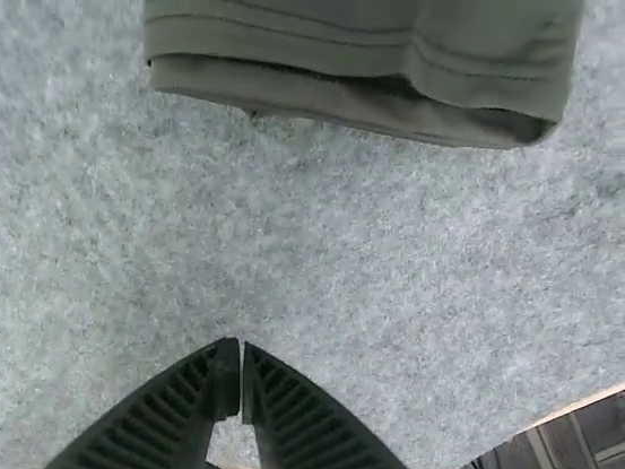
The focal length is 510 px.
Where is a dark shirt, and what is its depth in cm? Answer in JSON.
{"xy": [355, 45], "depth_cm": 16.5}
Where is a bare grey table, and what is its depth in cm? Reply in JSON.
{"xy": [72, 227], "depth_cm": 22.5}
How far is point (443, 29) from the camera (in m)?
0.165
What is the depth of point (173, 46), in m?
0.162
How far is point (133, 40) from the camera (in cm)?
20.1
